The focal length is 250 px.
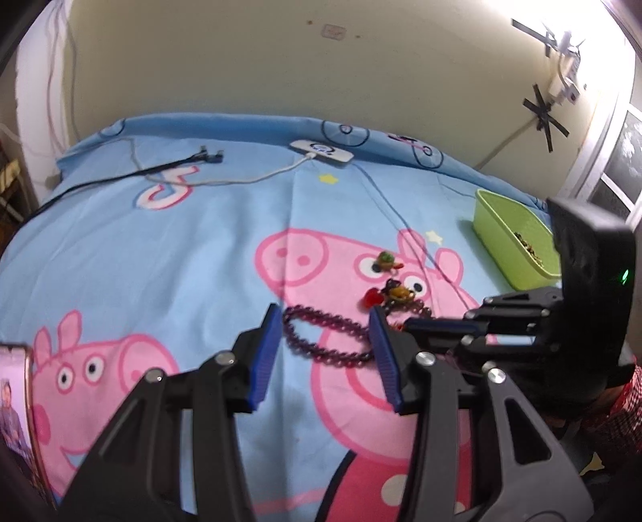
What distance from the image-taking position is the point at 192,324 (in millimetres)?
145

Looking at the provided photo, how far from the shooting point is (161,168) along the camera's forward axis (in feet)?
0.865

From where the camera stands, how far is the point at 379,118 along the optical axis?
0.372 meters

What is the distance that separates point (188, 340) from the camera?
0.137 meters

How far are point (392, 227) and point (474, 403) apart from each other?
22.2 cm

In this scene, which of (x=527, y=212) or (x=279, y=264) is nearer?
(x=279, y=264)

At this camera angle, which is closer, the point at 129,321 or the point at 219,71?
the point at 129,321

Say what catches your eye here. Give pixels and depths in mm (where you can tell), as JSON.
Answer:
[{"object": "red heart charm", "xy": [371, 298], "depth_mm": 184}, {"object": "dark purple bead bracelet", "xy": [325, 339]}, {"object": "green ring", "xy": [386, 259]}, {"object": "phone", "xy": [16, 406]}, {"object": "white charger", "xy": [322, 151], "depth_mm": 353}, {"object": "lime tray", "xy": [506, 237], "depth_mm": 237}]

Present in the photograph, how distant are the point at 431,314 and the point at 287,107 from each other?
364mm

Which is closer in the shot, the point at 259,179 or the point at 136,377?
the point at 136,377

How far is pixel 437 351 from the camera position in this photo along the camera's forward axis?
0.140 meters

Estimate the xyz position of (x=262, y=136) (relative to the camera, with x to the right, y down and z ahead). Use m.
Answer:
(-0.099, -0.191, 0.358)

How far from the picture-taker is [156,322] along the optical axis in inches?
5.39

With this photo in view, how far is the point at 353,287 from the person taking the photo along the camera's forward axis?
198 mm

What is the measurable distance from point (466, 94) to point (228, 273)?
481mm

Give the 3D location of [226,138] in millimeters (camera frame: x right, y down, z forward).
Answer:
(-157, -189, 347)

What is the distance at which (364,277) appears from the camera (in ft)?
0.682

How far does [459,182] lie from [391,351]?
429 millimetres
